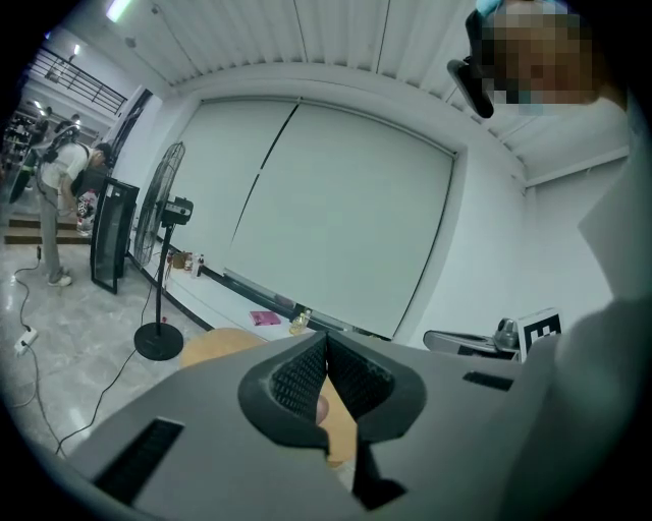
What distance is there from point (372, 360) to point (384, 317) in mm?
1391

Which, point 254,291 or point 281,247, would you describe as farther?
point 254,291

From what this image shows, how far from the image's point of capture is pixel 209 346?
0.639 meters

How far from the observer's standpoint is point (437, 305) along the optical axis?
40.59 inches

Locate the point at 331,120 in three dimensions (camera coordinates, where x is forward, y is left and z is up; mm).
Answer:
(1246, -70, 1400)

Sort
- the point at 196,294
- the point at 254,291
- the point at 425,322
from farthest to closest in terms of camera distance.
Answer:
the point at 254,291 → the point at 196,294 → the point at 425,322

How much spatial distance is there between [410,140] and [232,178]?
182.7 centimetres

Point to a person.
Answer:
[52, 205]

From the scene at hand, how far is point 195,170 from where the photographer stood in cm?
135.5

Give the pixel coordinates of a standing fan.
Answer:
[164, 266]

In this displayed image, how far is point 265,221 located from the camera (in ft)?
4.294

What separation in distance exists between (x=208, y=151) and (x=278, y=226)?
139.4 centimetres

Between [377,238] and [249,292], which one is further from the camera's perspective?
[249,292]

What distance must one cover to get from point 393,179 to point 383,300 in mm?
1087

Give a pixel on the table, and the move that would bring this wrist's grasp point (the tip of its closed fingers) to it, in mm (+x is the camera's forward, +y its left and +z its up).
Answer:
[219, 347], offset (558, 575, -427)

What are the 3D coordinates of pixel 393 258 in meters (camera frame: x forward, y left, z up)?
(1.253, -0.591, -0.002)

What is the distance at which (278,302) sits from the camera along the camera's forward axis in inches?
60.17

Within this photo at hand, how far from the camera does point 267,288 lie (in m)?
1.319

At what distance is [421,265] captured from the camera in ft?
4.071

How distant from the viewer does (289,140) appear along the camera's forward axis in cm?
127.8
